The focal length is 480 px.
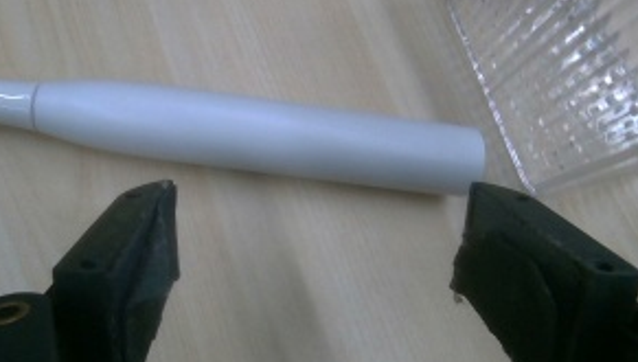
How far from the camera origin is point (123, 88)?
0.146 metres

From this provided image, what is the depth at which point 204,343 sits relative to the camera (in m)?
0.149

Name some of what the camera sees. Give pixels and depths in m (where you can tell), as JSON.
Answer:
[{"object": "clear ribbed plastic container", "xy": [601, 49]}, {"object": "toothbrush", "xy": [251, 137], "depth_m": 0.152}]

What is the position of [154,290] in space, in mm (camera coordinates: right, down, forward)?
(-29, 19, 82)

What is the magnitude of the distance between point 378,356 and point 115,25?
6.03 inches

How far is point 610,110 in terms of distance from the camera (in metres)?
0.153

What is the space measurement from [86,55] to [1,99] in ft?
0.127

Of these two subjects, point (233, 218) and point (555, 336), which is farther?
point (233, 218)

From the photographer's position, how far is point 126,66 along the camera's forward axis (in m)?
0.170

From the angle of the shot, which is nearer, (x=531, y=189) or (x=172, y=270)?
(x=172, y=270)

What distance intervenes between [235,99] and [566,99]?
0.364 ft

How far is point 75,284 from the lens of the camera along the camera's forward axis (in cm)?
6.4

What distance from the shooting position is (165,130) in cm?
14.6

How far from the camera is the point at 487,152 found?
0.198m

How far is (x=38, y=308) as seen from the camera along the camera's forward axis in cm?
6.2

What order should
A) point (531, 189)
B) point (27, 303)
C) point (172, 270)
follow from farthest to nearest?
point (531, 189) > point (172, 270) > point (27, 303)

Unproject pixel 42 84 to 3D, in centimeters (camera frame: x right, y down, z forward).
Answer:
(-8.7, -3.0, 14.2)

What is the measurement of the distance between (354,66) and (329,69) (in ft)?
0.034
